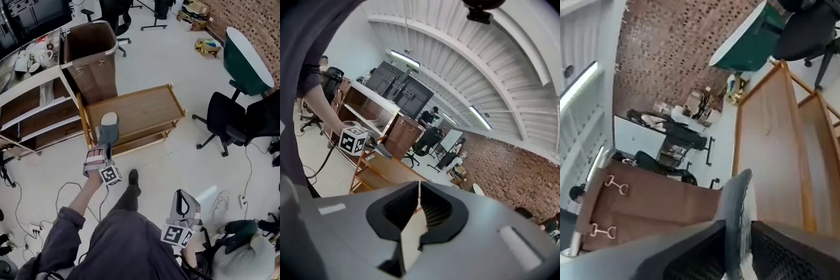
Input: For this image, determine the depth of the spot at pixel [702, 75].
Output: 325 centimeters from the camera.
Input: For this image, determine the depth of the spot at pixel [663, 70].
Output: 332 centimeters from the camera.
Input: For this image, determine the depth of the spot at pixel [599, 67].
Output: 347 centimeters from the camera.
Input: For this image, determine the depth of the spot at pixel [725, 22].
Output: 237 centimeters from the camera.
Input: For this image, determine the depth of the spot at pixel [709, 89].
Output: 346 centimeters from the camera.
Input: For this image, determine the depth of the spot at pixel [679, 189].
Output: 52 centimeters from the camera.
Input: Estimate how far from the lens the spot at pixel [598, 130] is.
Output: That's 495 centimeters.
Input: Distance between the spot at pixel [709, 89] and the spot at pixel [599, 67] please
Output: Close to 257 centimeters.
